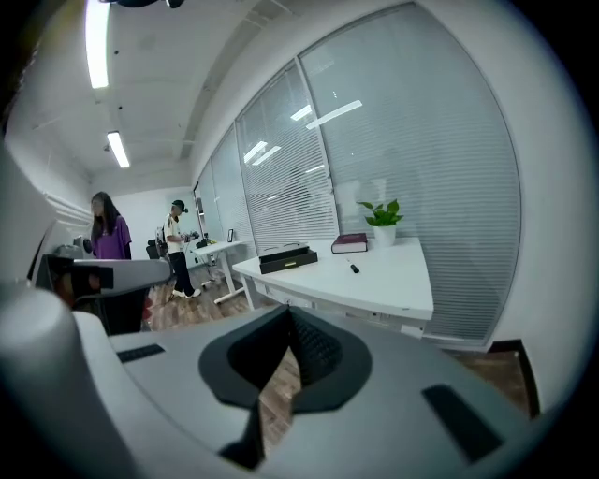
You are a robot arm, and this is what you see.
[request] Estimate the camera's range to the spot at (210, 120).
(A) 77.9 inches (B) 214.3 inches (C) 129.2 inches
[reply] (A) 77.9 inches
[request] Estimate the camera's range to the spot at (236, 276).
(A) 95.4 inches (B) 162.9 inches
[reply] (A) 95.4 inches
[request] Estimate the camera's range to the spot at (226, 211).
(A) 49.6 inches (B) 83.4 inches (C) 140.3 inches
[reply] (B) 83.4 inches
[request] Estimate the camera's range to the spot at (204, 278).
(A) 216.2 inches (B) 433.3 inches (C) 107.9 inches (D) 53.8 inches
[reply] (C) 107.9 inches
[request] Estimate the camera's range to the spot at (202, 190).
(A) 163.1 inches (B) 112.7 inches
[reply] (B) 112.7 inches
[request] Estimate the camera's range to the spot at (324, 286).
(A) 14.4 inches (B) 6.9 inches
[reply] (A) 14.4 inches
